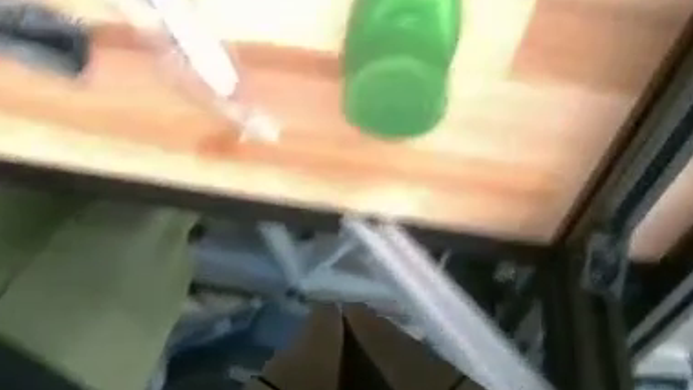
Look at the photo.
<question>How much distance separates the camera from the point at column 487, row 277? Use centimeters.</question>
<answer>I'd say 29.4 centimeters.</answer>
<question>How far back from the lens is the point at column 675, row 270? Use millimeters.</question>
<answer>Looks like 287 millimeters.</answer>
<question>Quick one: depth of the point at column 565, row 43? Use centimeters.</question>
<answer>Roughly 22.1 centimeters from the viewpoint.</answer>
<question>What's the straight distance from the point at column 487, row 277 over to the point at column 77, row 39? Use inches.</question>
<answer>Around 8.5 inches.</answer>
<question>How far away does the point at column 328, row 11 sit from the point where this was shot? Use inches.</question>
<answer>8.7 inches from the camera.</answer>
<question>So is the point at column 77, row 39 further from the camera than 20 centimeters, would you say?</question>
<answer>Yep.</answer>
